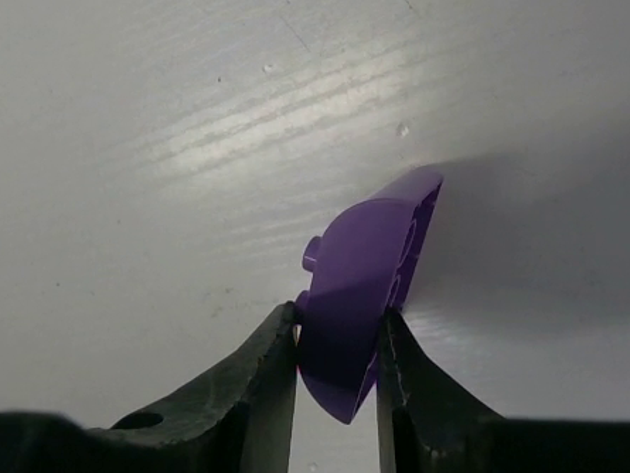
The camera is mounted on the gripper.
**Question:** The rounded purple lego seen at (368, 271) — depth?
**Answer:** Estimated at 13.4 centimetres.

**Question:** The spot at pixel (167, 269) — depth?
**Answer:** Estimated at 19.5 centimetres.

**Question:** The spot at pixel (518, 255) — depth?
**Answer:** Estimated at 15.5 centimetres.

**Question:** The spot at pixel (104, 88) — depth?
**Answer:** Estimated at 18.3 centimetres.

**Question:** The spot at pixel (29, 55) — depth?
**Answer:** Estimated at 18.9 centimetres.

